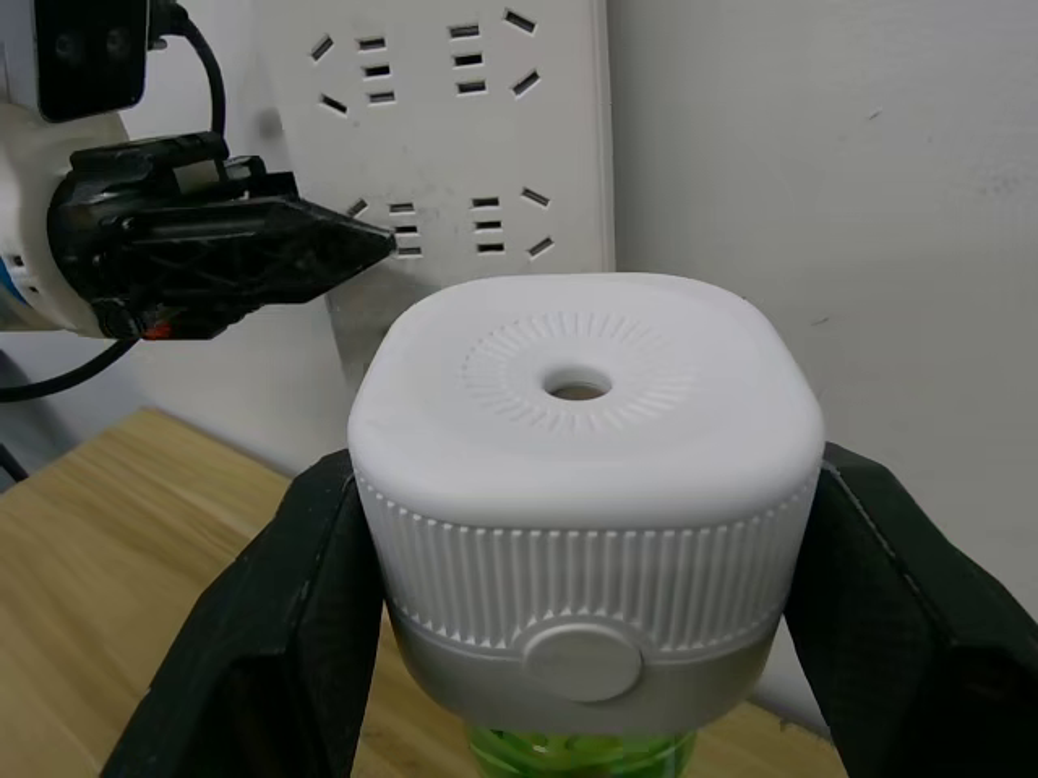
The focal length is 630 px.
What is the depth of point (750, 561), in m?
0.07
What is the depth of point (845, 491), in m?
0.07
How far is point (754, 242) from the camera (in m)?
0.20
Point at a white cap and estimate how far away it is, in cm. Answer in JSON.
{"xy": [586, 449], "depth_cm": 6.6}
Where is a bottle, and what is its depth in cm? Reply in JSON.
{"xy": [506, 754], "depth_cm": 9.4}
